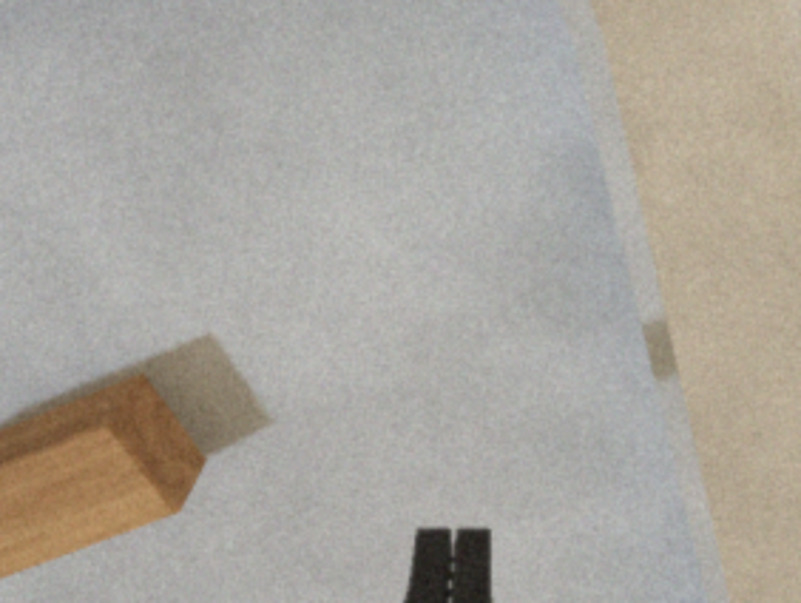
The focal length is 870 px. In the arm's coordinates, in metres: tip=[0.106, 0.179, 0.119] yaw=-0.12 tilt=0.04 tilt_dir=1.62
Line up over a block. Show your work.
Block: at (69, 479)
Where the gripper would land: (472, 360)
Error right in the image ≈ -0.087 m
Error up in the image ≈ -0.019 m
Image right, in the arm's axes = (cos(yaw), sin(yaw)) = (cos(-0.12), sin(-0.12)) = (0.993, -0.120)
Image up, in the arm's axes = (-sin(yaw), cos(yaw)) = (0.120, 0.993)
Move = error right * image right + error up * image up = -0.087 * (0.993, -0.120) + (-0.019) * (0.120, 0.993) = (-0.089, -0.008) m
Goal = tip + move = (0.106, 0.179) + (-0.089, -0.008) = (0.017, 0.171) m
Distance to move = sqrt((-0.089)^2 + (-0.008)^2) = 0.089 m
Lined up to begin with (within 0.02 m)? 0.089 >= 0.02, so no
